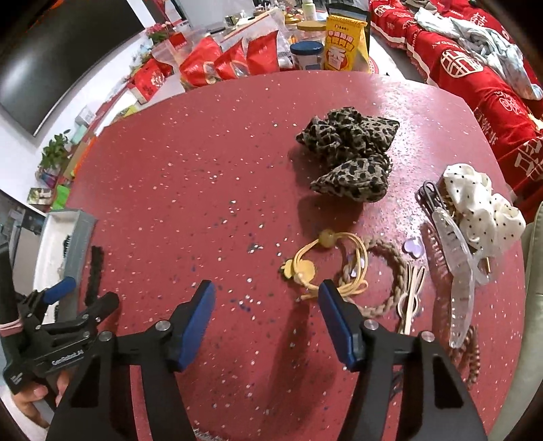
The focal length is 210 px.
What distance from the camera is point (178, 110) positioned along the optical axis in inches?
10.66

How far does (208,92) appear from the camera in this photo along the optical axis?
0.27 meters

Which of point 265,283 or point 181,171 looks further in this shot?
point 181,171

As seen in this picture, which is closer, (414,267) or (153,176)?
(414,267)

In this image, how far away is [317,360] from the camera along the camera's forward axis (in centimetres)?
12.3

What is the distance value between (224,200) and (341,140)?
0.371 ft

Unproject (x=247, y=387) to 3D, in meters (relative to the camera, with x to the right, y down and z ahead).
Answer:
(-0.014, 0.118, 0.125)

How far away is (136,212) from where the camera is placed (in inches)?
8.33

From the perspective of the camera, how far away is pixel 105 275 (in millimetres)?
193

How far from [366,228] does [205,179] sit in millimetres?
156

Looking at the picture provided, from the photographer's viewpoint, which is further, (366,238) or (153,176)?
(153,176)

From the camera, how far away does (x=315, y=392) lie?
0.11 meters

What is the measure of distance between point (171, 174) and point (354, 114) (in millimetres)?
200

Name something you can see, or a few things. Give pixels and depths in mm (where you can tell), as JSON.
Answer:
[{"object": "braided tie", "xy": [390, 271]}, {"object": "brown coil tie", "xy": [472, 353]}, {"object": "tray", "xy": [76, 244]}, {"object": "leopard scrunchie", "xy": [350, 156], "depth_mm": 139}, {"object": "dotted white scrunchie", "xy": [482, 207]}, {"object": "yellow hair tie", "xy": [326, 263]}]

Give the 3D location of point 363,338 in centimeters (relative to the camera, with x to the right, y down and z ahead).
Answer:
(3.6, 4.0, 6.4)

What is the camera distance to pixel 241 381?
12.8cm

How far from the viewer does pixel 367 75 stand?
0.690 ft

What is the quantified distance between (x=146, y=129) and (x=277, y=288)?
0.33 metres
